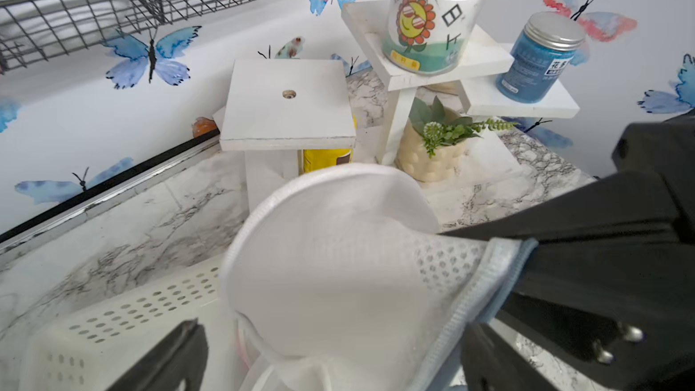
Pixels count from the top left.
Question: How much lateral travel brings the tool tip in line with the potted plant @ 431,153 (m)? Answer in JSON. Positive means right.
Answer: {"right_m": 0.144}

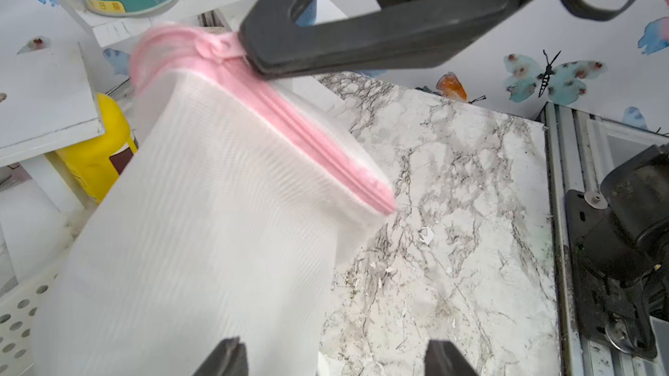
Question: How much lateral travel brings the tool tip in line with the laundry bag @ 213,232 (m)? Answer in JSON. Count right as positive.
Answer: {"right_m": -0.038}

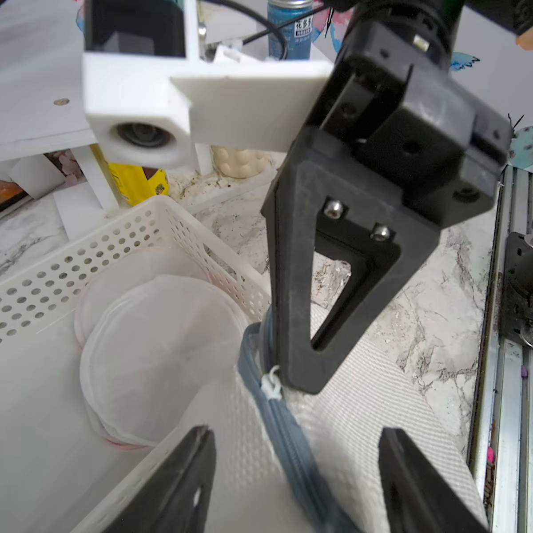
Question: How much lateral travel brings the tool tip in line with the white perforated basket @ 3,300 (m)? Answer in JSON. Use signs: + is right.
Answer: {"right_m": -0.307}

